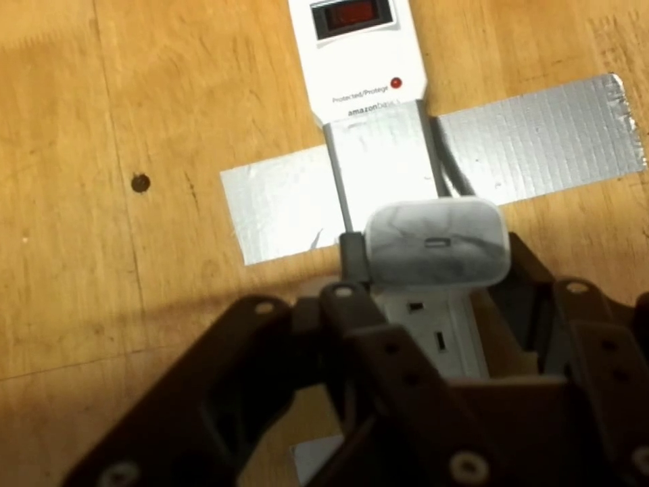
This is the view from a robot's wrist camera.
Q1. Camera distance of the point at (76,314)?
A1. It's roughly 25.6 cm from the lens.

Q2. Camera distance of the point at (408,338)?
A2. It's roughly 9.4 cm from the lens.

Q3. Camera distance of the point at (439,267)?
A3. It's roughly 14.5 cm from the lens.

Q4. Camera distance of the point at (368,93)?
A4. It's roughly 21.2 cm from the lens.

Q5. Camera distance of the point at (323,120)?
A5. It's roughly 21.6 cm from the lens.

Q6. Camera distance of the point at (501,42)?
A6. It's roughly 23.4 cm from the lens.

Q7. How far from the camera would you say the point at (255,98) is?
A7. The camera is 25.2 cm from the point at (255,98).

